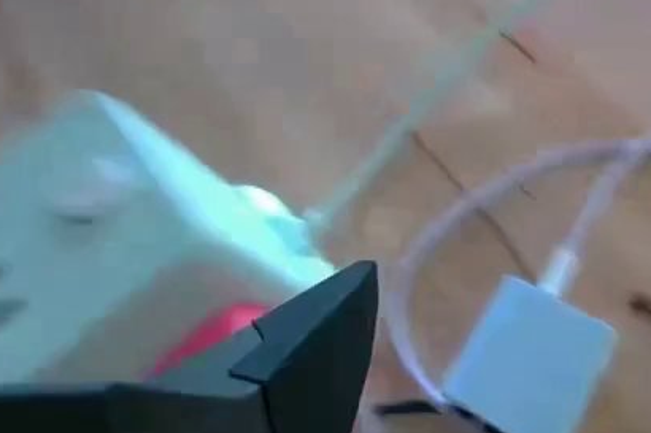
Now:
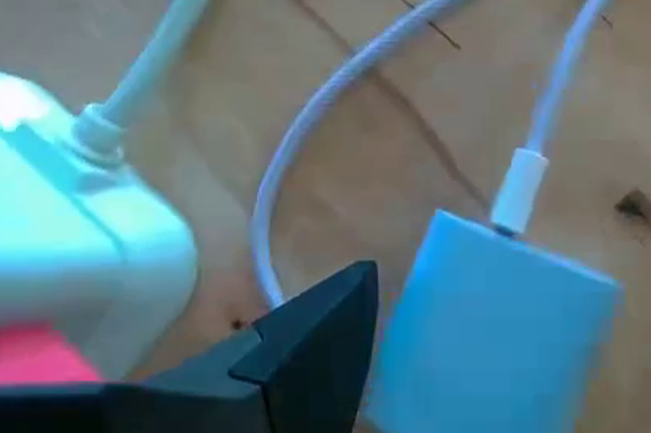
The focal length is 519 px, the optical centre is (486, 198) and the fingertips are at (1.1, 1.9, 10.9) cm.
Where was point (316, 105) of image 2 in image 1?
[442, 226]
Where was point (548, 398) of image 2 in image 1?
[564, 404]
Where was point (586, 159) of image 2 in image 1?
[609, 269]
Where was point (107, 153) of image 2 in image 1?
[317, 240]
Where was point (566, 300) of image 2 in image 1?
[581, 338]
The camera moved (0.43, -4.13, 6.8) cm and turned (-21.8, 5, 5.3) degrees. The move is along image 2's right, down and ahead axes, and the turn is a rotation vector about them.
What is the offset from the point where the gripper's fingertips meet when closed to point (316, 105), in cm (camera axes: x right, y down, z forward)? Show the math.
Match in image 1: (442, 226)
Lens distortion: small
Without the rotation = (442, 226) rotated by (21.8, -5, -5.3) degrees = (385, 28)
Parallax in y = 28 - 105 = -77 px
Pixels from centre = 28 - 198 = -170 px
Depth = (focal length · move down - pixels from centre · move ahead) / parallax = (519 · (-4.13) - (-170) · 6.8) / (-77) = (-2143.47 - (-1156)) / (-77) = -987.47 / (-77) = 12.8 cm
Right of the camera = (x - centre x) · depth / focal length = (316 - 486) · 12.8 / 519 = -4.2 cm
Down from the camera = (y - centre y) · depth / focal length = (105 - 198) · 12.8 / 519 = -2.3 cm
From the fingertips = (right, down, depth) - fingertips = (-4.2, -2.3, 12.8) - (1.1, 1.9, 10.9) = (-5.3, -4.2, 1.9) cm
Between the fingers? no
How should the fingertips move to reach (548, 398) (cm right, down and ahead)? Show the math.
Match in image 1: (564, 404)
Lens distortion: small
Without the rotation = (564, 404) rotated by (21.8, -5, -5.3) degrees = (522, 191)
Parallax in y = 191 - 398 = -207 px
Pixels from centre = 191 - 198 = -7 px
Depth = (focal length · move down - pixels from centre · move ahead) / parallax = (519 · (-4.13) - (-7) · 6.8) / (-207) = (-2143.47 - (-47.6)) / (-207) = -2095.87 / (-207) = 10.1 cm
Right of the camera = (x - centre x) · depth / focal length = (548 - 486) · 10.1 / 519 = 1.2 cm
Down from the camera = (y - centre y) · depth / focal length = (398 - 198) · 10.1 / 519 = 3.9 cm
From the fingertips = (right, down, depth) - fingertips = (1.2, 3.9, 10.1) - (1.1, 1.9, 10.9) = (0.1, 2.0, -0.8) cm
Between the fingers? maybe
